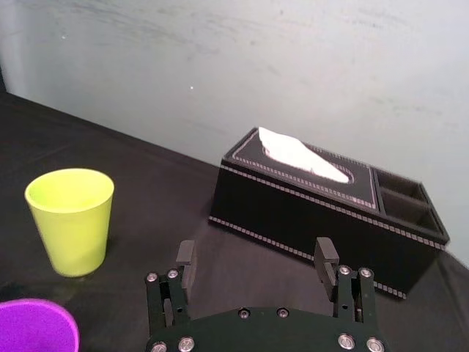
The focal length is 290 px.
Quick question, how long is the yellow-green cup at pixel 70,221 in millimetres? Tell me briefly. I'd guess 95 millimeters.
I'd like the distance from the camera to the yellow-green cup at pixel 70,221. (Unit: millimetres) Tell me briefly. Its depth is about 218 millimeters.
